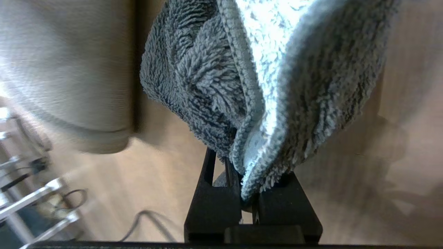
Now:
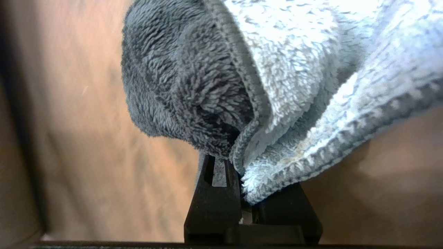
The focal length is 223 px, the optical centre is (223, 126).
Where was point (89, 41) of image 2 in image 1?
out of view
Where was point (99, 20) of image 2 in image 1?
out of view
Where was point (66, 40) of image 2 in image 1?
out of view
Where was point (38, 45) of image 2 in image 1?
out of view
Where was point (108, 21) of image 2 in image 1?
out of view
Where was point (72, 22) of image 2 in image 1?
out of view
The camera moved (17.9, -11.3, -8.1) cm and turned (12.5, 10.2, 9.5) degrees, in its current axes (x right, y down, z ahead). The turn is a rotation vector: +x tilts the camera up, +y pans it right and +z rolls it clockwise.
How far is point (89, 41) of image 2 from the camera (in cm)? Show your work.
Same point in image 1: out of view, so can't triangulate
Depth by eye ≈ 19.6 cm
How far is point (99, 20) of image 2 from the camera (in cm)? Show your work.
Same point in image 1: out of view, so can't triangulate
Depth by eye ≈ 18.6 cm
